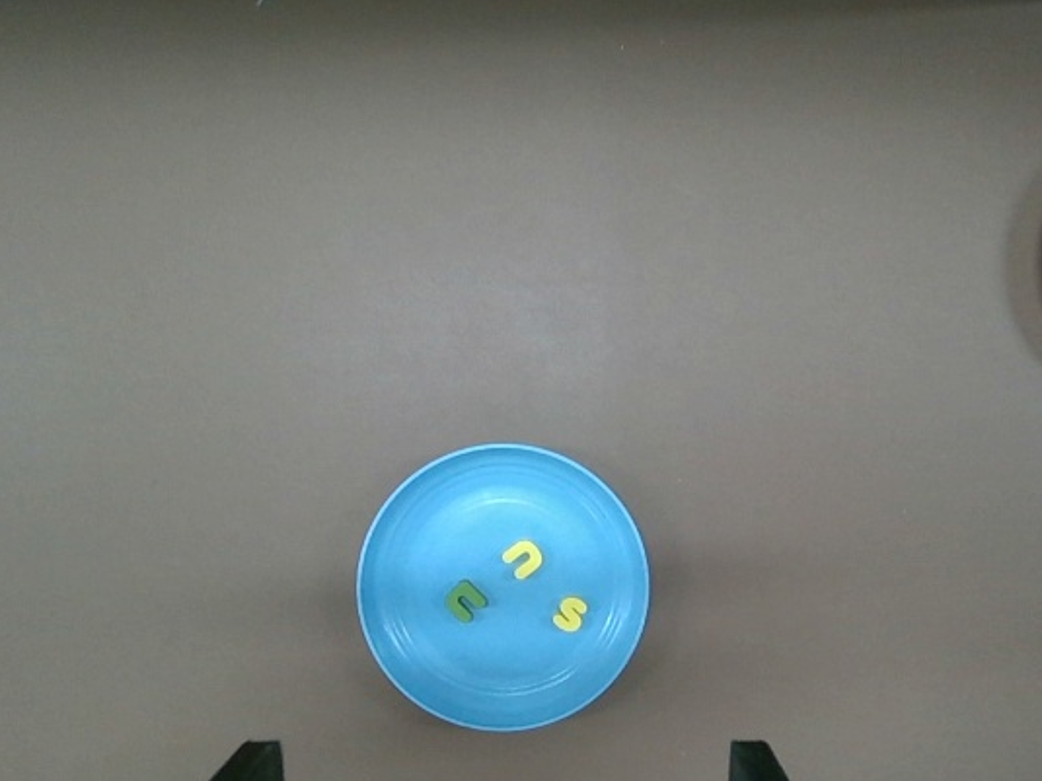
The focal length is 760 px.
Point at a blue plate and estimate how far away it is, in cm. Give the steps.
Location: (519, 661)
Endpoints: (359, 587), (647, 587)
Size in pixels = 647 − 359 = 288 px
Physical size ≈ 19.6 cm
Distance from the camera = focal length × physical size ÷ size in pixels = 760 × 19.6 ÷ 288 = 51.7 cm
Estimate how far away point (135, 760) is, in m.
0.53
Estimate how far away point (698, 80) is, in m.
0.52
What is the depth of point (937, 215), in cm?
53.5
